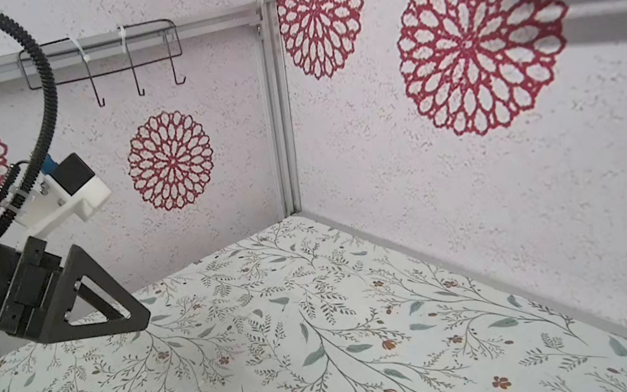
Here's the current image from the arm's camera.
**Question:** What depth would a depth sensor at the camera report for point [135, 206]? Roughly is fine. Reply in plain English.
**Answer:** Around 74 cm.

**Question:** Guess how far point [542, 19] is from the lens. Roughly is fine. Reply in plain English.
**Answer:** Estimated at 53 cm.

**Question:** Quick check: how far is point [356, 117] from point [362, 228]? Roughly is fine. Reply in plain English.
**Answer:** 19 cm

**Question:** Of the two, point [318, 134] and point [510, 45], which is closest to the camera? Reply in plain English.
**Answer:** That would be point [510, 45].

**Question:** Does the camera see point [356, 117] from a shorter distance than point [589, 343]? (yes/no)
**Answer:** No.

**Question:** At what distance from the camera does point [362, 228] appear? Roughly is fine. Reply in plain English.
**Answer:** 83 cm or so.

